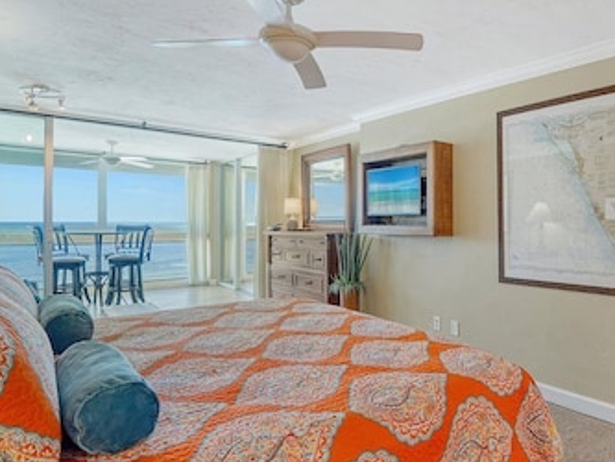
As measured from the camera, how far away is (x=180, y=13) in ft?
8.42

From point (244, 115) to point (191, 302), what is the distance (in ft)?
11.4

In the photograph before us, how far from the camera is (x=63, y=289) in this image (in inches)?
275

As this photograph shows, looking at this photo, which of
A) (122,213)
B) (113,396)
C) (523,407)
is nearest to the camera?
(113,396)

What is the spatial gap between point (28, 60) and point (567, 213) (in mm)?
3906

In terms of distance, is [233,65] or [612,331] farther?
[233,65]

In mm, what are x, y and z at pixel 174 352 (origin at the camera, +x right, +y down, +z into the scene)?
(-513, 500, 2068)

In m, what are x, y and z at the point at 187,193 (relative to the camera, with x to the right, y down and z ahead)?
(-1.98, -0.71, 8.64)

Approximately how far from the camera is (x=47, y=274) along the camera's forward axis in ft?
18.4

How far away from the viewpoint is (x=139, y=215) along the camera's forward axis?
347 inches

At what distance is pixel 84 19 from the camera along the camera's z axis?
278 cm

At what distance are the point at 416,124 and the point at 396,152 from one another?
35cm

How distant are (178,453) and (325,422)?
0.37 metres

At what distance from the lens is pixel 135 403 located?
48.9 inches

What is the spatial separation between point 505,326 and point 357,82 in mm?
2259

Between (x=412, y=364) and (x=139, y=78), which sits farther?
(x=139, y=78)

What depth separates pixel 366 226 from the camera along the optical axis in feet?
14.1

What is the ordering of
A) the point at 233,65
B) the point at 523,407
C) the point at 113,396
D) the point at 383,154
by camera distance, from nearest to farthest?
the point at 113,396
the point at 523,407
the point at 233,65
the point at 383,154

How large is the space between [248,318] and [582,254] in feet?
6.88

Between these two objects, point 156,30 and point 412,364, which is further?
point 156,30

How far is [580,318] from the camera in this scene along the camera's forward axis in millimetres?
2621

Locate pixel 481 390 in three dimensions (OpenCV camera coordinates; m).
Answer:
(0.64, 0.58, 1.54)

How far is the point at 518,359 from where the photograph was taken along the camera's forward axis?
10.0ft
